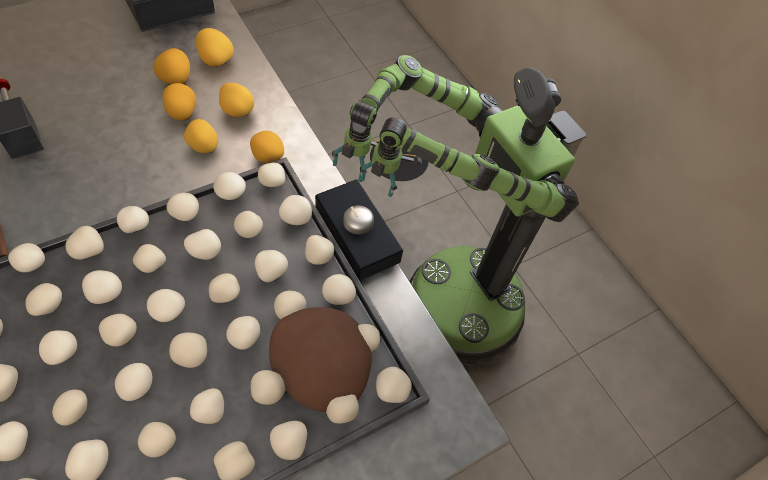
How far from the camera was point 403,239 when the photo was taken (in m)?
3.259

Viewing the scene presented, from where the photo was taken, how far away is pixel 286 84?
3798mm

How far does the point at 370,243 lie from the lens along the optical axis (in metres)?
2.173

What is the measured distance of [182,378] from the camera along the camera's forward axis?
6.294 feet

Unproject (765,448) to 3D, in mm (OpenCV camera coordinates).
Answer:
(1762, 963, 2819)

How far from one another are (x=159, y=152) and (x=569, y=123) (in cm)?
155.6

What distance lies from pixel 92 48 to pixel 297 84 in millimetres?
1345

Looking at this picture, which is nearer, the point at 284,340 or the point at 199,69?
the point at 284,340

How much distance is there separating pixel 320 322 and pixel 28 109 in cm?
156.7

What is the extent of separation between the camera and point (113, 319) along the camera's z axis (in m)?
1.910

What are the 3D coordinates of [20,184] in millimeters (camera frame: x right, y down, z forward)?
(-1358, -207, 2281)

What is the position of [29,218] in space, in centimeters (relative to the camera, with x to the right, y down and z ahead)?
(-128.1, -7.8, 220.6)

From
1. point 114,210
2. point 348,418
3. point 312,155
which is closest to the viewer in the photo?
point 348,418

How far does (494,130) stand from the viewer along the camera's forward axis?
1.949m

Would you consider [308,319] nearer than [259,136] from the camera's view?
Yes

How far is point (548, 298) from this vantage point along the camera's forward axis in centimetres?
314.4

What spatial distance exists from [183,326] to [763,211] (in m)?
2.246

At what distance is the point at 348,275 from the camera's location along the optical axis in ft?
7.069

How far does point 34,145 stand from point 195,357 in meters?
1.141

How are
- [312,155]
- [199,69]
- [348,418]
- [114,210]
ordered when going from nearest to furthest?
[348,418] < [114,210] < [312,155] < [199,69]

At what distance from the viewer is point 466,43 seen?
12.506 feet

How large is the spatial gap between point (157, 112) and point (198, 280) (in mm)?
846
